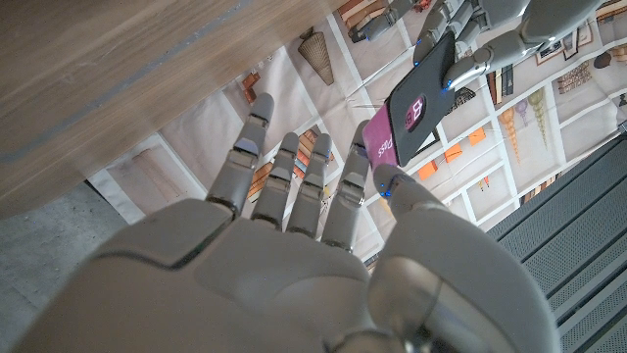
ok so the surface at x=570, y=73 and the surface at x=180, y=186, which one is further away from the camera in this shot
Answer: Seen from the camera, of the surface at x=570, y=73 and the surface at x=180, y=186 the further one is the surface at x=570, y=73.
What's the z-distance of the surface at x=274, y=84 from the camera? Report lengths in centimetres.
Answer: The surface at x=274, y=84 sits 56.7 cm from the camera.
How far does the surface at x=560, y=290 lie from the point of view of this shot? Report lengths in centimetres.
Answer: The camera is separated from the surface at x=560, y=290 by 119.8 cm.
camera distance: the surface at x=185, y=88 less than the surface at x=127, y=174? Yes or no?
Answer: yes
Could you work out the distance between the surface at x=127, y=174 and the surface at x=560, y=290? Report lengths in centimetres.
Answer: distance from the surface at x=127, y=174 to the surface at x=560, y=290 is roughly 200.6 cm
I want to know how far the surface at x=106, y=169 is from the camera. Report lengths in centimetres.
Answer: The surface at x=106, y=169 lies at roughly 52.8 cm from the camera.
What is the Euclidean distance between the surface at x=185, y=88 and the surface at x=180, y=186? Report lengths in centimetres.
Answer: The direct distance between the surface at x=185, y=88 and the surface at x=180, y=186 works out to 26.7 cm.
